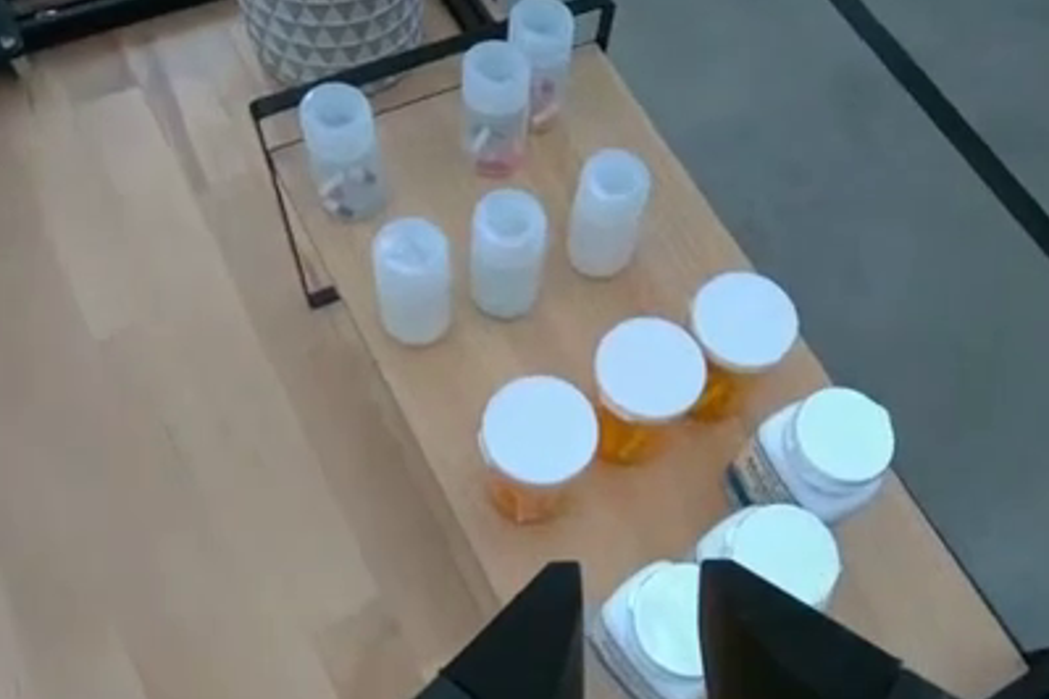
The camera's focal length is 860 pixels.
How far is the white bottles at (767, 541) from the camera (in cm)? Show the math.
Physical span ≈ 4.6 cm
Edges: (720, 523), (843, 571)
Span in pixels = sqrt((843 - 720)^2 + (571 - 523)^2) = 132 px
Distance from the camera = focal length * physical span / span in pixels = 860 * 4.6 / 132 = 30.0 cm
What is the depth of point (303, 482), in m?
0.529
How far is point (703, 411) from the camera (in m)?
0.401
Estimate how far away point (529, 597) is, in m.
0.091
